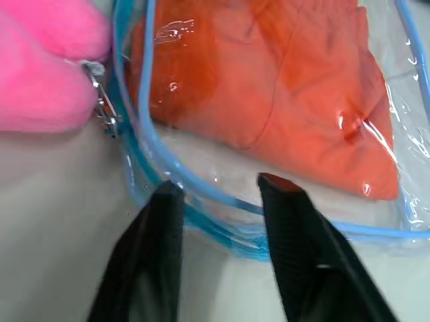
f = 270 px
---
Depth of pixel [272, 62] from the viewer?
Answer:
130 mm.
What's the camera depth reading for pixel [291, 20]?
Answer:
144 mm.
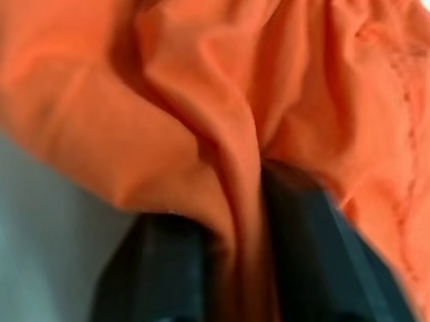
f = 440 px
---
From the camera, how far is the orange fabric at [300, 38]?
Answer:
99 mm.
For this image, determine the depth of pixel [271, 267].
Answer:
73 mm.
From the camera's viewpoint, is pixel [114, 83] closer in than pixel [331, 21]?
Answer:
Yep.
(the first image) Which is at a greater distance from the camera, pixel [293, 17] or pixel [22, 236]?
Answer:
Pixel [293, 17].
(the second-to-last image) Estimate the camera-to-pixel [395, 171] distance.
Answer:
155 mm.
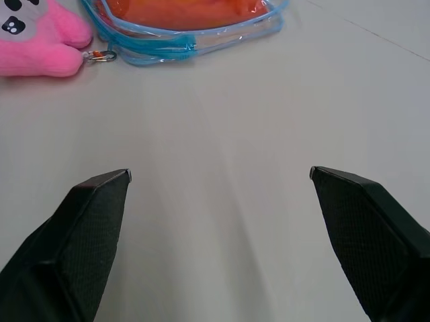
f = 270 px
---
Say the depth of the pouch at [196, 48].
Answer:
241 mm.
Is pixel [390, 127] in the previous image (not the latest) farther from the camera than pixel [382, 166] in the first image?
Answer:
Nope.
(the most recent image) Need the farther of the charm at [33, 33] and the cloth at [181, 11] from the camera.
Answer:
The cloth.
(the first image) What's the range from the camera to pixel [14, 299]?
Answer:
80 mm.
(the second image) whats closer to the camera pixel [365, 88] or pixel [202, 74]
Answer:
Pixel [202, 74].
